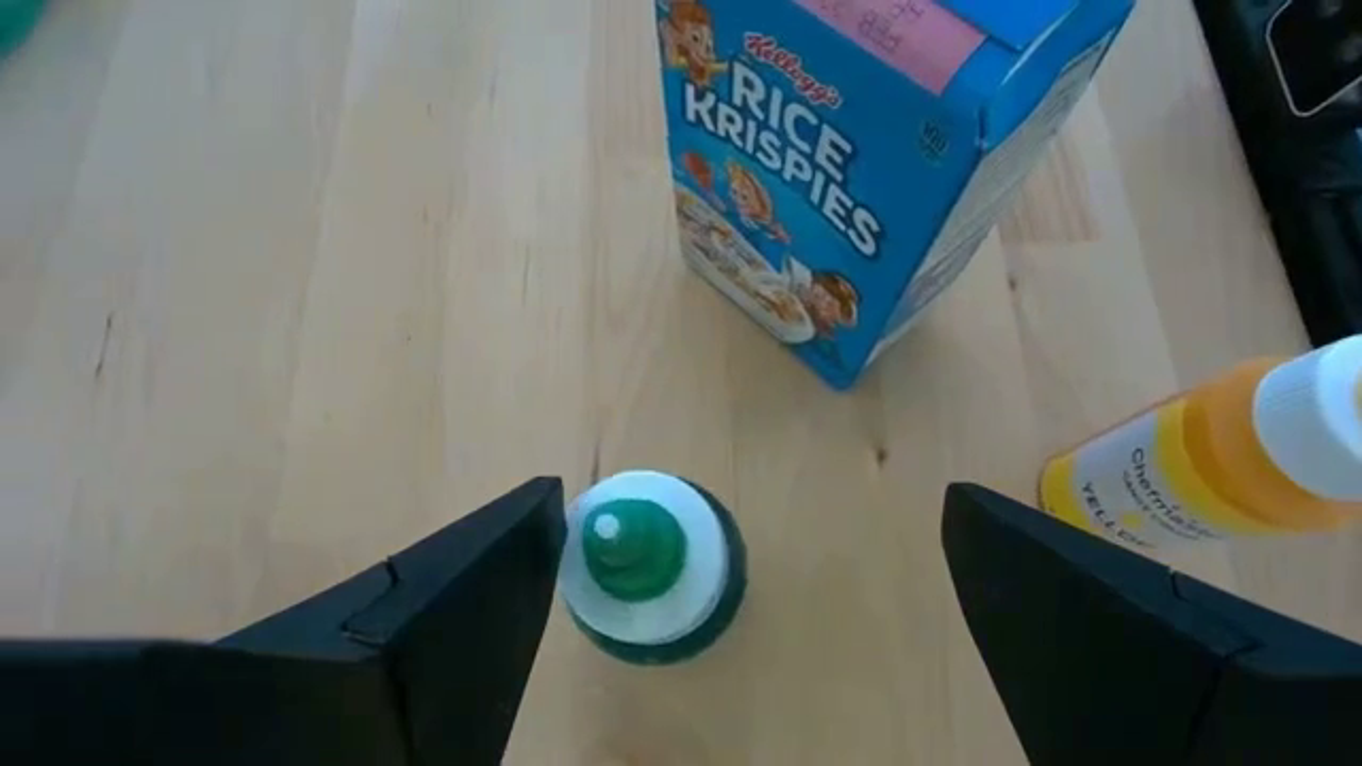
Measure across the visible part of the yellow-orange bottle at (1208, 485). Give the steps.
Physical span ≈ 3.3 cm
Edge pixels: (1198, 391), (1214, 539)
Span in the image = √((1214 - 1198)² + (539 - 391)²) = 149 px
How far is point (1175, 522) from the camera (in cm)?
15.4
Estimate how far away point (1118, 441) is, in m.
0.168
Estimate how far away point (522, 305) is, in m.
0.228
